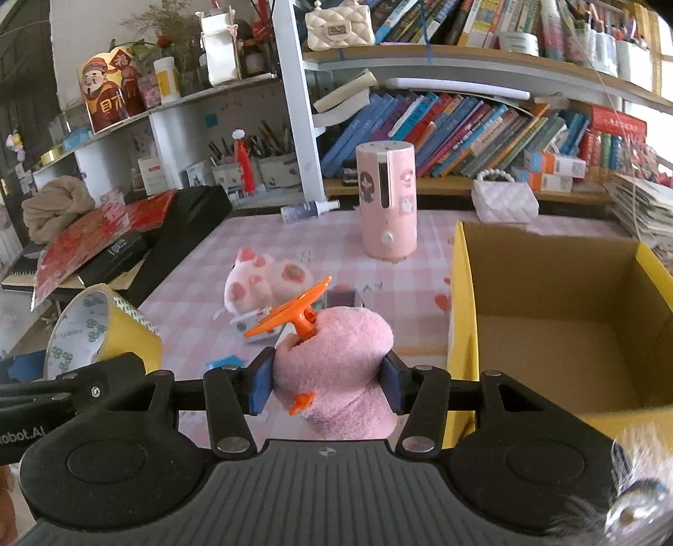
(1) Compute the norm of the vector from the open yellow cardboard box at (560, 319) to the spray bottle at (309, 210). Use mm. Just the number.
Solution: 488
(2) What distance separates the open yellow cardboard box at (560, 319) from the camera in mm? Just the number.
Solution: 305
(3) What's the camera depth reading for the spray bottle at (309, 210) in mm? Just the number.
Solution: 622
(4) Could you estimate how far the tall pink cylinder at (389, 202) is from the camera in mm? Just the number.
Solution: 413
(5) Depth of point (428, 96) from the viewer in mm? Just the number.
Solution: 555
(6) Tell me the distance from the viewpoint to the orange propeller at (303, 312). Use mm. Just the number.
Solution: 131
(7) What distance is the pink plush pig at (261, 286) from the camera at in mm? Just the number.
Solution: 351
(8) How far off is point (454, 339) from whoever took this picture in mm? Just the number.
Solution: 244
